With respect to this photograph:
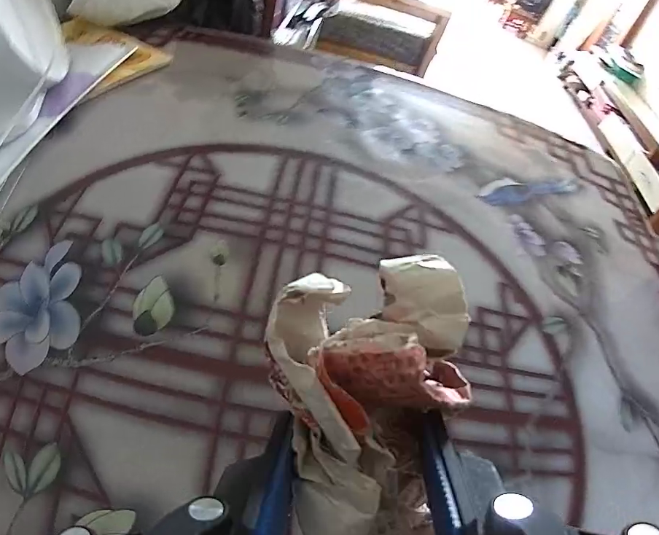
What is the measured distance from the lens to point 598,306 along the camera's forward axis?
1.169ft

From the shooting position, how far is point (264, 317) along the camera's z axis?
26.9 cm

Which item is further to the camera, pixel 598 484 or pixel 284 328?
pixel 598 484

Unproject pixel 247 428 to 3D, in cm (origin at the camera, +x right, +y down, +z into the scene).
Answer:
(-4.4, 8.3, 22.2)

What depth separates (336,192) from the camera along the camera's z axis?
1.182 ft

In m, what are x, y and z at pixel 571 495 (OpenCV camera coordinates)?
(0.156, 0.145, 0.232)

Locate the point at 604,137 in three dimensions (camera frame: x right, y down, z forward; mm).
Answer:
(1864, -948, 2590)

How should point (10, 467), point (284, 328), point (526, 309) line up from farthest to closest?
point (526, 309) > point (10, 467) > point (284, 328)

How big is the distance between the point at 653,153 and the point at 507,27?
2.64 m

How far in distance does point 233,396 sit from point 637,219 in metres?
0.55

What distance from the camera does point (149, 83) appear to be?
0.41 metres

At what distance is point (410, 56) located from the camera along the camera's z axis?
5.824ft

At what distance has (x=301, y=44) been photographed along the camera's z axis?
1.26 m

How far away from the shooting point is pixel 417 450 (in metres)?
0.10

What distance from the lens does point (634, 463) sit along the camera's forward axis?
25.7cm

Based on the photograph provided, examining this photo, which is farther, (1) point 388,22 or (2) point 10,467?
(1) point 388,22

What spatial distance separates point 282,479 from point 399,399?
3.2 centimetres

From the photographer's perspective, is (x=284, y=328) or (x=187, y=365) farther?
(x=187, y=365)

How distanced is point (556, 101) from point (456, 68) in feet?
2.91

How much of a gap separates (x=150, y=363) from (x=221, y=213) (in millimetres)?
126

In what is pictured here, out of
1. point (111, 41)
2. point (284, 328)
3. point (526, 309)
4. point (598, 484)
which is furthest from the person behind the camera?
point (111, 41)

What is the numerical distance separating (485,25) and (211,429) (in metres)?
4.62

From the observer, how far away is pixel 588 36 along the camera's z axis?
3382 millimetres
